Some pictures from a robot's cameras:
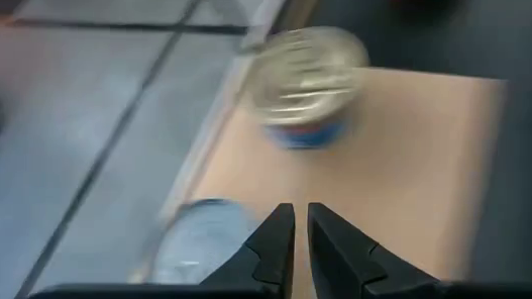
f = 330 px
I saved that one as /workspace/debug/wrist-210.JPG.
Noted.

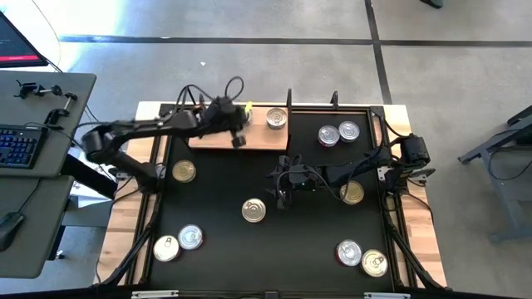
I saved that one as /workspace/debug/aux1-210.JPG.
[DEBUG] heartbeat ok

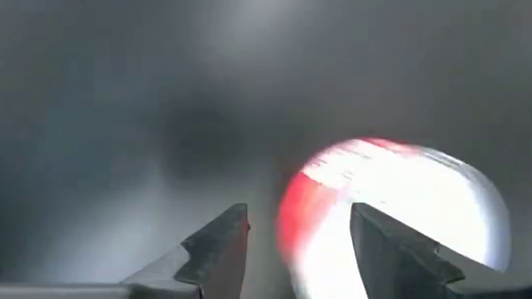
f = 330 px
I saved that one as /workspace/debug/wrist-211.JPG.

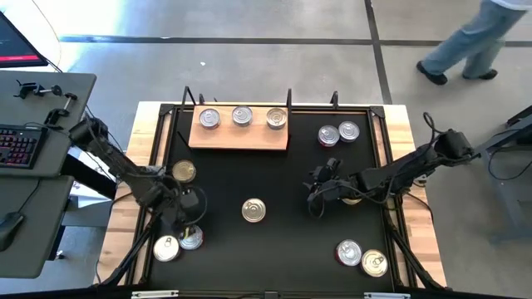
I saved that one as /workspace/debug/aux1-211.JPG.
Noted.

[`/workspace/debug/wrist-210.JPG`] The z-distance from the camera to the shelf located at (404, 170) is 219 millimetres.
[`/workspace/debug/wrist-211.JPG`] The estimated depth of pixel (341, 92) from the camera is 141 millimetres.
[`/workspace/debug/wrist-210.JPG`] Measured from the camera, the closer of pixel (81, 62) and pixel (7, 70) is pixel (81, 62).
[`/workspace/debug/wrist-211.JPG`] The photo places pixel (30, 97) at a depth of 120 millimetres.
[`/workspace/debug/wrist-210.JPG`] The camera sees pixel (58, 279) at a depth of 1375 millimetres.
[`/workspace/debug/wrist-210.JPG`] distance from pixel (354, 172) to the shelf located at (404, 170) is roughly 33 millimetres
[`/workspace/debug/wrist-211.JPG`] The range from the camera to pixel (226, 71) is 131 millimetres.
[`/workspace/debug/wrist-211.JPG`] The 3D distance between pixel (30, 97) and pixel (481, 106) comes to 193 millimetres.
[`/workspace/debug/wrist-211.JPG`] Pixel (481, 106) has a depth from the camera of 155 millimetres.
